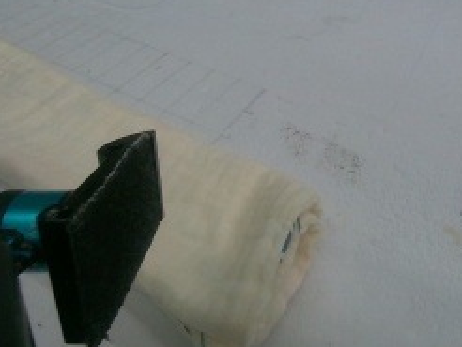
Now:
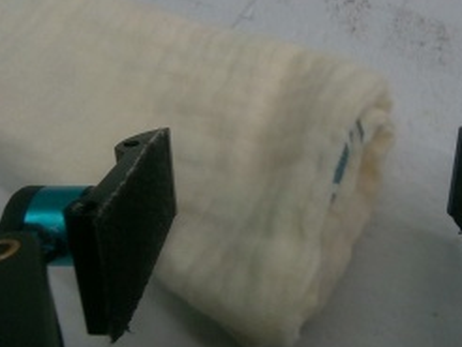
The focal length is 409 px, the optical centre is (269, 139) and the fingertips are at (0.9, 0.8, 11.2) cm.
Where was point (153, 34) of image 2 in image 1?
[170, 146]
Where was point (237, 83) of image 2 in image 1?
[224, 186]
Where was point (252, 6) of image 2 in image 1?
[229, 129]
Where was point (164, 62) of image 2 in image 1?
[175, 166]
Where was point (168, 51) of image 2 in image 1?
[178, 159]
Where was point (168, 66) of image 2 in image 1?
[177, 169]
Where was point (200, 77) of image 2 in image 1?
[200, 180]
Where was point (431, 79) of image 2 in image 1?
[344, 192]
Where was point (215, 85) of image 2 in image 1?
[210, 186]
